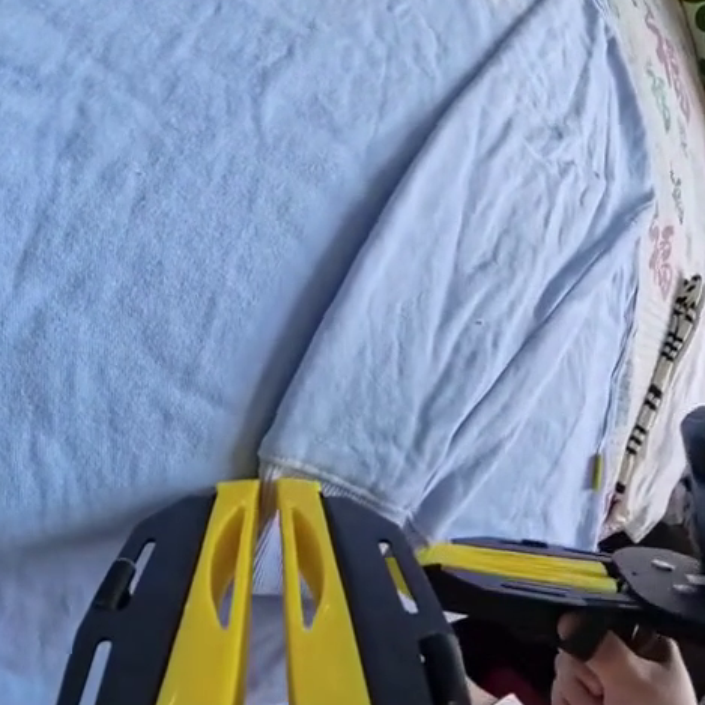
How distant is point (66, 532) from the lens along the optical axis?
0.12m

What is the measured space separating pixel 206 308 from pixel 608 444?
43.4cm

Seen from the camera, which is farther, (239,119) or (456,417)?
(456,417)

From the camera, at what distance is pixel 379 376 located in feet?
0.64

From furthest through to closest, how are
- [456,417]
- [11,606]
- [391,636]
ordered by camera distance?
[456,417]
[11,606]
[391,636]

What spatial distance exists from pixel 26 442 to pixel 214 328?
2.99 inches

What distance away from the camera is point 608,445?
0.41 meters

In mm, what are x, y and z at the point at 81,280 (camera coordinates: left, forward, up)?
(83, 118, 28)

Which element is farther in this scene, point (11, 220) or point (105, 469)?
point (105, 469)

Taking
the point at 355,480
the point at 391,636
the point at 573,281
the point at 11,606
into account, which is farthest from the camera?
the point at 573,281

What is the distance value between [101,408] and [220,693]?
103mm

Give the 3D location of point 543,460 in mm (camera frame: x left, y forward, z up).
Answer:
(-150, 306, -75)

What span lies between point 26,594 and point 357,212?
0.20m

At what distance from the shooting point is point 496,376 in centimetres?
25.0

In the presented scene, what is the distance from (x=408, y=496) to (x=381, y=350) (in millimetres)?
79

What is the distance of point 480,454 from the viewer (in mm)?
252

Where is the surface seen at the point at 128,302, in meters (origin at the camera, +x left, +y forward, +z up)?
(0.072, 0.127, 0.020)

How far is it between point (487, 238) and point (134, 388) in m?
0.19

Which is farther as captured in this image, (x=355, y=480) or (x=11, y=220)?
(x=355, y=480)

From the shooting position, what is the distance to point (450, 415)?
224 millimetres

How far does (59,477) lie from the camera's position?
11.4 cm

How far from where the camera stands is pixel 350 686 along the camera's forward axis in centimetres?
5.6

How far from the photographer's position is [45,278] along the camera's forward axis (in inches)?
4.37
